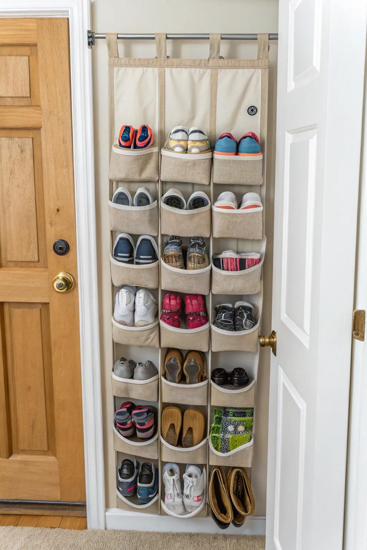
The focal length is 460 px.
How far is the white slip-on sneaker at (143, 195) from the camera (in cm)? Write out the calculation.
Edges: (133, 200), (154, 200)
Real size parallel to the image plane ≈ 7.6 cm
Apparent size = 154 − 133 = 21 px
Distance = focal length × real size ÷ apparent size = 460 × 7.6 ÷ 21 = 166.5 cm
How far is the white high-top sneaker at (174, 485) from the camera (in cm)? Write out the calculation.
Edges: (169, 462), (175, 514)
Real size parallel to the image plane ≈ 20.6 cm
Apparent size = √((175 − 169)² + (514 − 462)²) = 52 px
Distance = focal length × real size ÷ apparent size = 460 × 20.6 ÷ 52 = 182.2 cm
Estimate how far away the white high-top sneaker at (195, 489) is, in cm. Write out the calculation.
Edges: (193, 464), (192, 512)
Real size parallel to the image plane ≈ 18.7 cm
Apparent size = √((193 − 192)² + (512 − 464)²) = 48 px
Distance = focal length × real size ÷ apparent size = 460 × 18.7 ÷ 48 = 179.2 cm
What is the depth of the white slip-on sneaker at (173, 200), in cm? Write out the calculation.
Edges: (161, 200), (185, 200)
Real size parallel to the image plane ≈ 8.7 cm
Apparent size = 185 − 161 = 24 px
Distance = focal length × real size ÷ apparent size = 460 × 8.7 ÷ 24 = 166.7 cm
